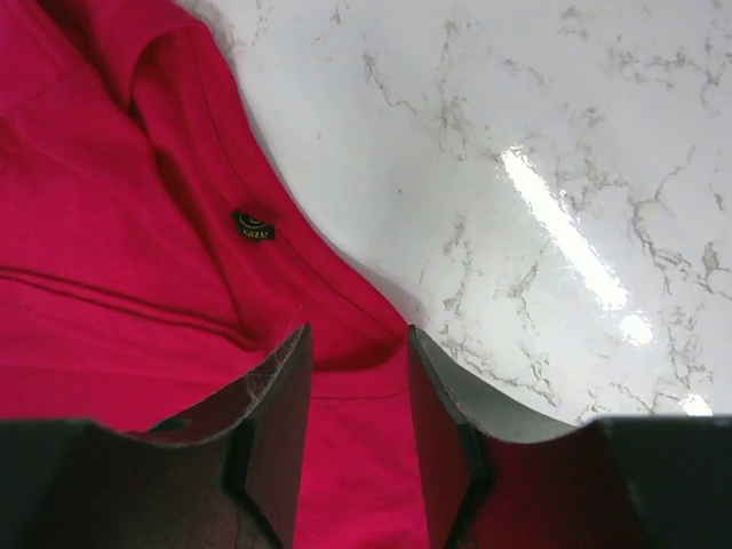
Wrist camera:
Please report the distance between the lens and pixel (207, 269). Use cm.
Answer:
20.0
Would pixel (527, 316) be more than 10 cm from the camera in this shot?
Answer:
yep
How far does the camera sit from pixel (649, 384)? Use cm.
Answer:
18.3
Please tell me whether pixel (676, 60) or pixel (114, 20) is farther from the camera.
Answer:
pixel (114, 20)
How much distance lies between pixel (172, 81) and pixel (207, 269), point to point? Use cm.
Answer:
7.8
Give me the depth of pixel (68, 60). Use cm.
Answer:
17.6
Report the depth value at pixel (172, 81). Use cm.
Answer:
17.5
